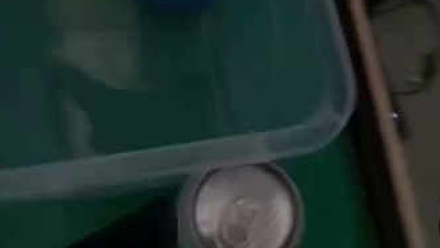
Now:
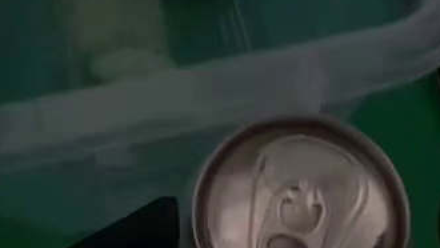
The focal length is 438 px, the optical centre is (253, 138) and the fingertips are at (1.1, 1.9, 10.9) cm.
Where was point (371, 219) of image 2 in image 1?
[282, 218]
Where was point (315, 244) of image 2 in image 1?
[252, 229]
